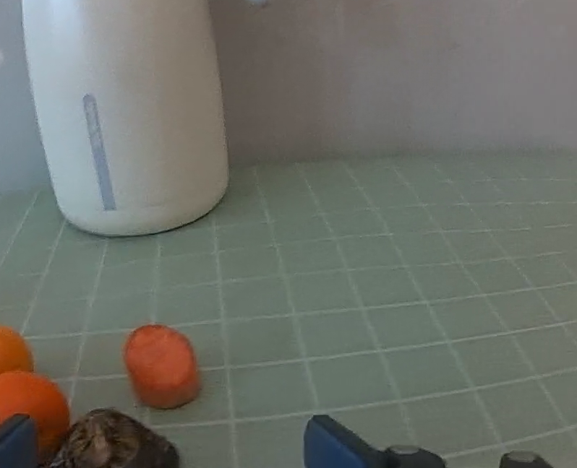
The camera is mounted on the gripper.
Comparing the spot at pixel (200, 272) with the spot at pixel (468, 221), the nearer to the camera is the spot at pixel (200, 272).
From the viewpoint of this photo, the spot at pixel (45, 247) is 33.5 cm away.
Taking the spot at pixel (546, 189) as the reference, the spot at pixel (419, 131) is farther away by 6.1 cm.
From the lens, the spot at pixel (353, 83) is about 44.0 cm away.
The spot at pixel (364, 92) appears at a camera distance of 44.6 cm.
